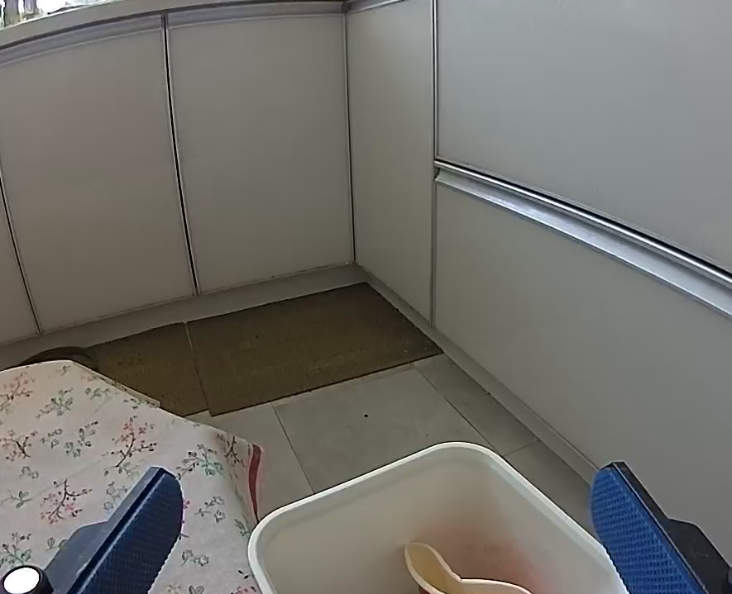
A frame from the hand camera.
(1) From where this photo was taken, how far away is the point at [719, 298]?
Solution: around 0.398 m
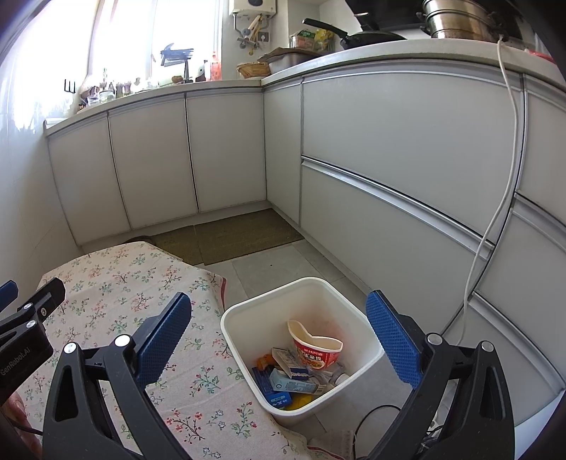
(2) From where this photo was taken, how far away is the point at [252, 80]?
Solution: around 0.899 m
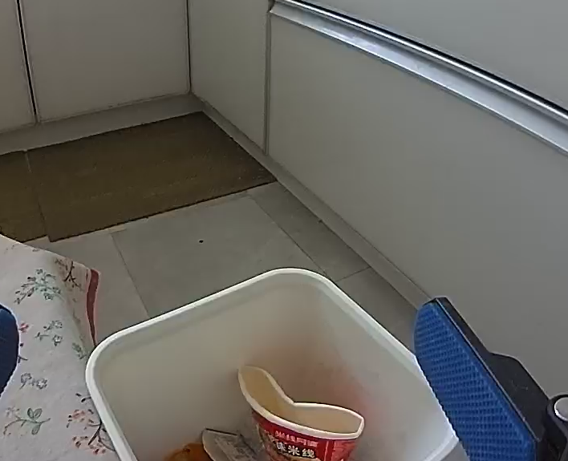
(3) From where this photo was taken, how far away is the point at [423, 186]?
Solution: around 0.621 m
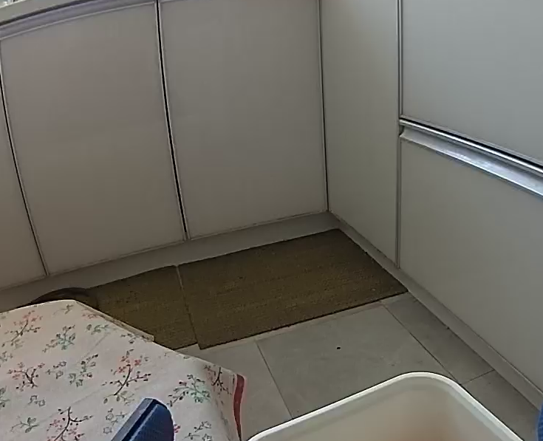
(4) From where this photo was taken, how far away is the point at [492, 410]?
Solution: around 0.645 m
